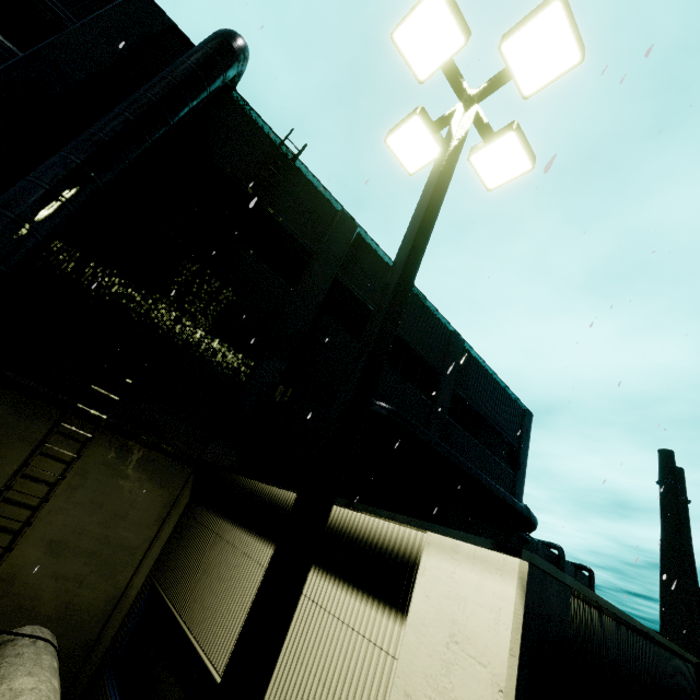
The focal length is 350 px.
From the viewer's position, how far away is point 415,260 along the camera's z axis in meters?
3.15

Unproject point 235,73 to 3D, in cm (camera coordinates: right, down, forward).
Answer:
(-356, -859, 1089)

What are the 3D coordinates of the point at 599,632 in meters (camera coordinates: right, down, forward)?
(2.91, 3.30, 4.08)

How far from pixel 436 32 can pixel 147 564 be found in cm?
1075

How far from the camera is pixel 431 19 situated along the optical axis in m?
3.95

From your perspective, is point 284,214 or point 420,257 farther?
point 284,214

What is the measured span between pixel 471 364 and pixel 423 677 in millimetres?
16484

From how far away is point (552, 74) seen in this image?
13.0 ft

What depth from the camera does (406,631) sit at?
3105mm

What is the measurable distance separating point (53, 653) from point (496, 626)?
648 cm

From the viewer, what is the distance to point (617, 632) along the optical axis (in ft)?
14.6

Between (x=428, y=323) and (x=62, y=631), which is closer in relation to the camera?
(x=62, y=631)

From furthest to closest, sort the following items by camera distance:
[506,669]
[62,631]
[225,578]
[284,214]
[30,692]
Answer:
[284,214] → [62,631] → [225,578] → [30,692] → [506,669]

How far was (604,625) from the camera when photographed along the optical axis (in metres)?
4.20

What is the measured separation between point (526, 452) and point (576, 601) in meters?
18.5

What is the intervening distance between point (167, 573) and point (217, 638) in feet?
9.10

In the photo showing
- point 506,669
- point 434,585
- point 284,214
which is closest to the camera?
point 506,669

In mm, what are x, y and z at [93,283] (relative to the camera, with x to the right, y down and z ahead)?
(-5903, -1523, 8055)

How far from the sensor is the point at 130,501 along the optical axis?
7926 mm

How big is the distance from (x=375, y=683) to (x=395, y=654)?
1.01 ft

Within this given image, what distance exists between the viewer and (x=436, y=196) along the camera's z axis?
3553mm

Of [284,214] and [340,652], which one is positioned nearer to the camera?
[340,652]

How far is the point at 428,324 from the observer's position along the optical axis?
53.1 feet
